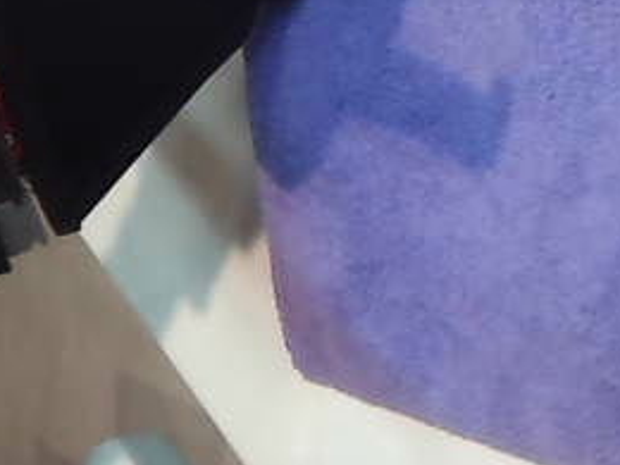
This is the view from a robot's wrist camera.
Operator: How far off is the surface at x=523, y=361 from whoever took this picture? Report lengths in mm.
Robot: 215 mm.
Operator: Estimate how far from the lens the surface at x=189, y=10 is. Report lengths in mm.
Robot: 230 mm.
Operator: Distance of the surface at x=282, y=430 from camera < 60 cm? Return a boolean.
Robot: True
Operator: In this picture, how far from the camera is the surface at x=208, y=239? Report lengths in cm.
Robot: 34.4 cm.
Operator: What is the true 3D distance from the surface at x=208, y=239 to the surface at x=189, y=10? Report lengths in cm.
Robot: 12.4 cm.
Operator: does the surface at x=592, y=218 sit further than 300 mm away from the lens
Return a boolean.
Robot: False
